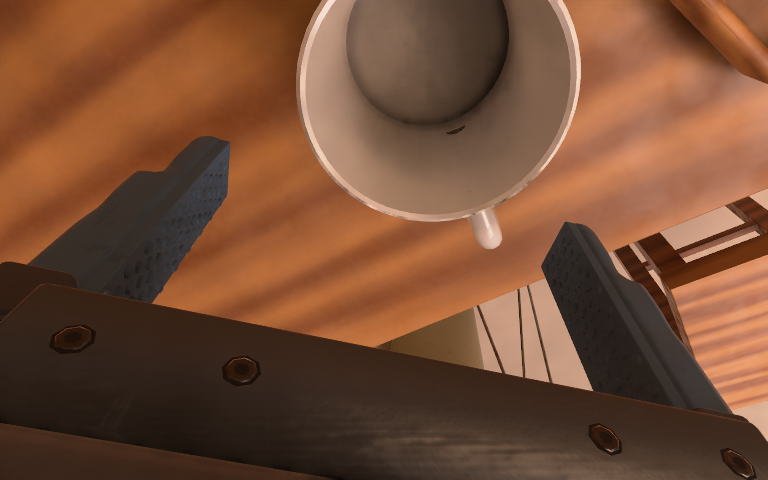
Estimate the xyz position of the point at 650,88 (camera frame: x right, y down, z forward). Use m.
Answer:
(0.139, -0.079, 0.237)

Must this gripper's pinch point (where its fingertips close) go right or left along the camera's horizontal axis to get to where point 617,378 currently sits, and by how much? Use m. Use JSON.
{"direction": "right", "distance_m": 0.052}

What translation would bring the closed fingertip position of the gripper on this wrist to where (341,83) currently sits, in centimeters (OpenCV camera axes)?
(-2.4, -6.1, 5.6)

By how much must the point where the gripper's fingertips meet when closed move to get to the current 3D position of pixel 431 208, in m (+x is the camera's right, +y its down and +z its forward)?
(0.014, -0.001, 0.021)

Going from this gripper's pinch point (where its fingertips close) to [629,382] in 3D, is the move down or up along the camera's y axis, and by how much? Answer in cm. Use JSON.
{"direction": "down", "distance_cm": 4.4}

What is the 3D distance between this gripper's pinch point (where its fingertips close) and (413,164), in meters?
0.058

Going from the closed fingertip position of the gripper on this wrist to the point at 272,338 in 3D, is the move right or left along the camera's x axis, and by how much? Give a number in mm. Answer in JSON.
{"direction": "left", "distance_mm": 20}

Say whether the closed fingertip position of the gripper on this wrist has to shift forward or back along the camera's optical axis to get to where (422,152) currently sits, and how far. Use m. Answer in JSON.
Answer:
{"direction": "forward", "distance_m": 0.065}

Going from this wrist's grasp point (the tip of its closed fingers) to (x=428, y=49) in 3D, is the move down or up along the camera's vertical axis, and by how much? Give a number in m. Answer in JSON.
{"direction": "up", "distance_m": 0.084}

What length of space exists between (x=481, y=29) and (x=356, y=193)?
11.6 cm

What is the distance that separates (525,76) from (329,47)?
82 millimetres

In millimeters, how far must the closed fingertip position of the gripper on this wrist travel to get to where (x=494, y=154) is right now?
60

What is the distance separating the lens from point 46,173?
28.1 centimetres

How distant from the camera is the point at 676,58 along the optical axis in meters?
0.228

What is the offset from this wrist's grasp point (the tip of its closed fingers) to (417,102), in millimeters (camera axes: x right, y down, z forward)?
(14, -62, 88)

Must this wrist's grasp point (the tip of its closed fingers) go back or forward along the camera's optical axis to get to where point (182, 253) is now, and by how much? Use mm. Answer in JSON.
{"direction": "back", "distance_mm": 35}

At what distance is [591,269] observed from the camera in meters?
0.130

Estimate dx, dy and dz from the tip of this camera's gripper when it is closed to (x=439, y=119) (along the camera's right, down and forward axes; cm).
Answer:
(2.6, -5.4, 9.3)

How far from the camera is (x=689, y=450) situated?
2.57 inches

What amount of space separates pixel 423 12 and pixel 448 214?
110 mm
